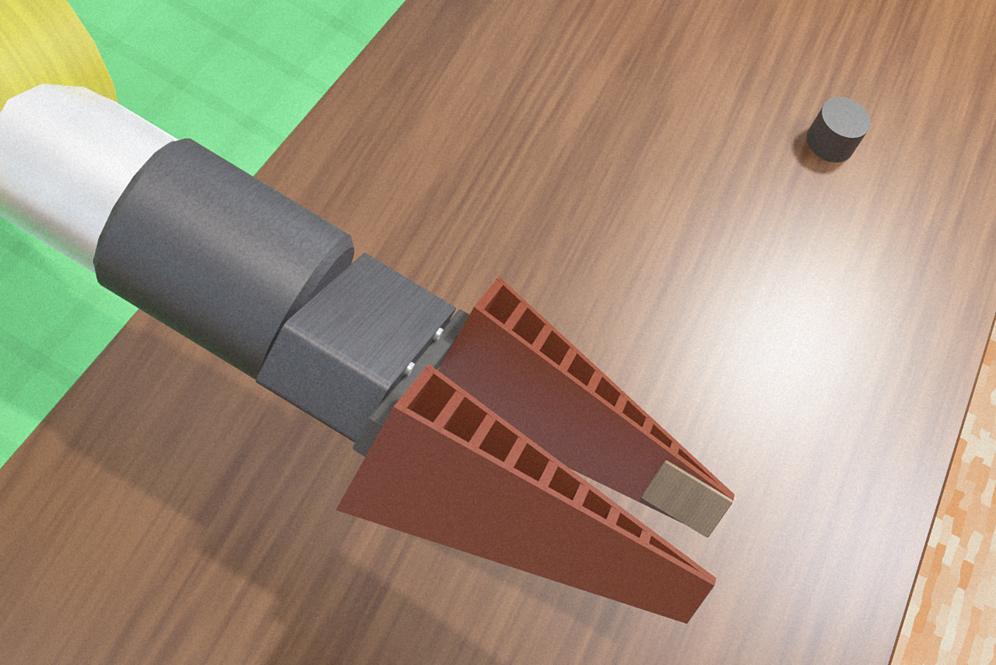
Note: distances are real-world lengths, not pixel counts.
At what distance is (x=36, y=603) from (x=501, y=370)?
235 millimetres

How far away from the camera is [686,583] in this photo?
0.468 meters

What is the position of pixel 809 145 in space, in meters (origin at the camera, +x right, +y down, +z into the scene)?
(0.173, -0.104, 0.826)

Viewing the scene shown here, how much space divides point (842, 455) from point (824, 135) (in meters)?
0.186

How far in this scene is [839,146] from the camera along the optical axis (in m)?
0.812

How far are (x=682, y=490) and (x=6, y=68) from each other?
26.9 cm

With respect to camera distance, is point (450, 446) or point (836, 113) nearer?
point (450, 446)

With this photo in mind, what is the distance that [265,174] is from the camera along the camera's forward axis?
2.452 feet

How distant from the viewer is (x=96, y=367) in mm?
677

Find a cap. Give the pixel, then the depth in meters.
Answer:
(838, 129), 0.806 meters

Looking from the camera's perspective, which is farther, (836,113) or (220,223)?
(836,113)

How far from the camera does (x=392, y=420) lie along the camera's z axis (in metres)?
0.441

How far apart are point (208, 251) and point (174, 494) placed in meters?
0.206

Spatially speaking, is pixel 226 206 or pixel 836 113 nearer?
pixel 226 206

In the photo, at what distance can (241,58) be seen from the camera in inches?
30.68

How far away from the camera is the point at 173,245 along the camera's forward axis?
480 mm

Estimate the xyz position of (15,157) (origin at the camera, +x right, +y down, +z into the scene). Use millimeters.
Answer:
(-157, -57, 486)

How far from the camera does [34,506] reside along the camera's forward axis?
0.639 m
